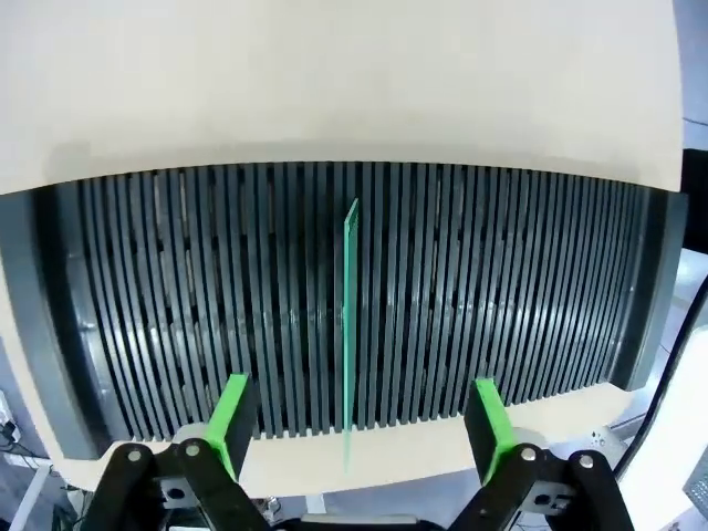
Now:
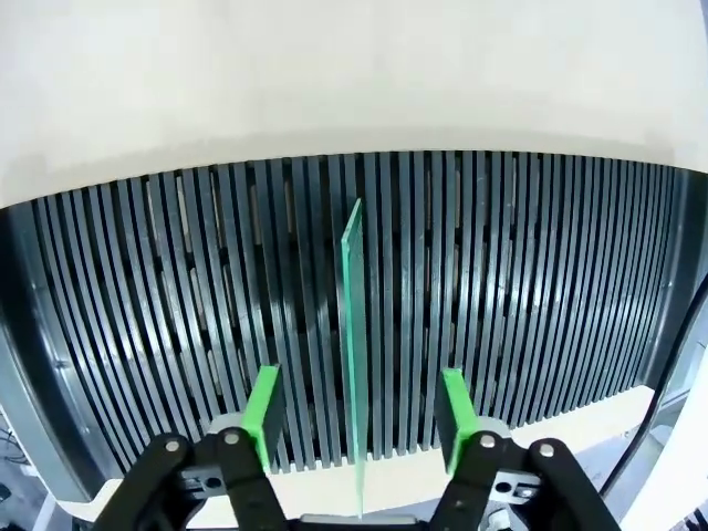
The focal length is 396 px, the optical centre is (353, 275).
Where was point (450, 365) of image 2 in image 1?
[427, 348]
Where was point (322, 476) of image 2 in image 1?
[313, 443]
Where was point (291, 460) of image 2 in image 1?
[285, 427]
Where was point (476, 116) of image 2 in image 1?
[457, 137]
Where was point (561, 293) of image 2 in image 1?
[526, 290]
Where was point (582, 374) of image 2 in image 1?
[547, 366]
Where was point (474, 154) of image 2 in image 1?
[452, 167]
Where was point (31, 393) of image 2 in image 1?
[58, 352]
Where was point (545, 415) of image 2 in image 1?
[513, 401]
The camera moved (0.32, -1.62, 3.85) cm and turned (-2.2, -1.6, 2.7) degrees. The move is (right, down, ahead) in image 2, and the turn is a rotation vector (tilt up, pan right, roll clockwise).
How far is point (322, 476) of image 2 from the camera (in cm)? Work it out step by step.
Match in image 1: (313, 443)
Lens distortion: too large to triangulate
Depth by eye: about 24.6 cm
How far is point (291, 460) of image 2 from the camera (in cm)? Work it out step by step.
Match in image 1: (285, 427)
Lens distortion: too large to triangulate
Depth by eye: about 22.0 cm
